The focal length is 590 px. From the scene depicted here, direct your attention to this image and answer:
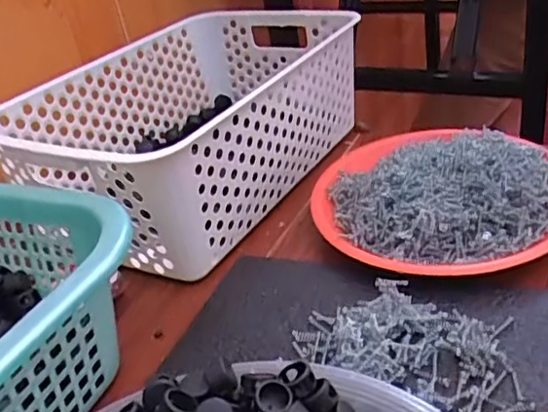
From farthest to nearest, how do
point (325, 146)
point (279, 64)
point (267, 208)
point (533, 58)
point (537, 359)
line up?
point (533, 58)
point (279, 64)
point (325, 146)
point (267, 208)
point (537, 359)

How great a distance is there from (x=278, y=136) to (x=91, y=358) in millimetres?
213

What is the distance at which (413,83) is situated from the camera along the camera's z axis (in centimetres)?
74.8

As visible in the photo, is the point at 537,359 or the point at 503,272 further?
the point at 503,272

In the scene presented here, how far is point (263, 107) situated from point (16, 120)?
20.3 centimetres

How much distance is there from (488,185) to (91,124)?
34.9cm

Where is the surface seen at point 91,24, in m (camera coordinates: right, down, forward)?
(-0.200, -0.199, 0.663)

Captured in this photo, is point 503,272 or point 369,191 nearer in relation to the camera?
point 503,272

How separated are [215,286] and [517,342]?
0.209 m

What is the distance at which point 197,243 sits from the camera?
0.422 metres

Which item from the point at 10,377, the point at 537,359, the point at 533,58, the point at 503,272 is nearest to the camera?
the point at 10,377

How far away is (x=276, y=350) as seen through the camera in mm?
352

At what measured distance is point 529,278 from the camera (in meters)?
0.357

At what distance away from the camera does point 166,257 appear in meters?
0.421

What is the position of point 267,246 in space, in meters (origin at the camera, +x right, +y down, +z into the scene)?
(-0.005, 0.032, 0.462)

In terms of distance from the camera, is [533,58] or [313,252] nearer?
[313,252]

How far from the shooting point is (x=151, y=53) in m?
0.590

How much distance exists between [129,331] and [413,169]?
8.76 inches

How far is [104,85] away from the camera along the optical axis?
1.814 feet

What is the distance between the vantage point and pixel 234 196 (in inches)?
16.88

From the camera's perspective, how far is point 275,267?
41.9 centimetres

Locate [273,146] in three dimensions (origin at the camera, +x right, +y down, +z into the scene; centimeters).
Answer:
(0.0, -4.6, 45.6)

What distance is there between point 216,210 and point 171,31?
26.7cm
